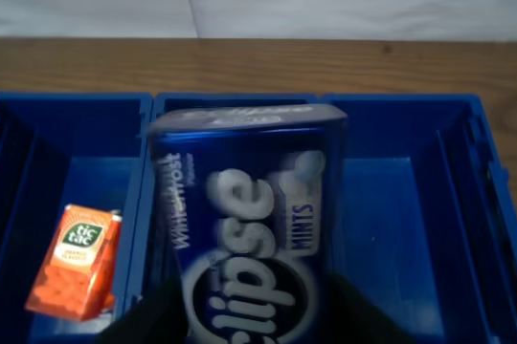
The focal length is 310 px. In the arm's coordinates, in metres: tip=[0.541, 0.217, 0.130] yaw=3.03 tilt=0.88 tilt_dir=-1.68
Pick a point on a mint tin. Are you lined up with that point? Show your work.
Mint tin: pixel (243, 220)
Going straight down, the gripper lands at: (262, 270)
Error right in the picture: about -0.005 m
Error up in the picture: about 0.008 m
Picture right, in the arm's axes = (cos(yaw), sin(yaw)) = (cos(3.03), sin(3.03)) = (-0.994, 0.111)
Picture up, in the arm's axes = (-sin(yaw), cos(yaw)) = (-0.111, -0.994)
Move = error right * picture right + error up * picture up = -0.005 * (-0.994, 0.111) + 0.008 * (-0.111, -0.994) = (0.004, -0.009) m
New position = tip + move = (0.541, 0.217) + (0.004, -0.009) = (0.545, 0.208) m
Distance to move = sqrt(0.004^2 + (-0.009)^2) = 0.010 m
Lined up (within 0.02 m)? 0.010 < 0.02, so yes
